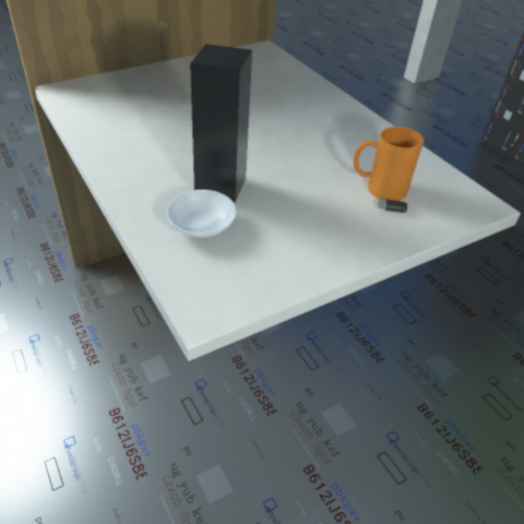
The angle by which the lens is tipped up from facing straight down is 46°.
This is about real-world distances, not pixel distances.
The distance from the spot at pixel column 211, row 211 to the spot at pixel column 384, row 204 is 30.7 centimeters.
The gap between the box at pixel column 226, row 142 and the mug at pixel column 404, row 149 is 19.2 centimeters.
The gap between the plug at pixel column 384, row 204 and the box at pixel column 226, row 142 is 24.6 centimeters.
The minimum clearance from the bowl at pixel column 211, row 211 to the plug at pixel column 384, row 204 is 25.7 centimeters.
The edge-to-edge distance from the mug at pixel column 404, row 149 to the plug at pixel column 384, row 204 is 1.2 centimeters.
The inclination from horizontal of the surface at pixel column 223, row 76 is 90°.
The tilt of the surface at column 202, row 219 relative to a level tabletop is 0°.
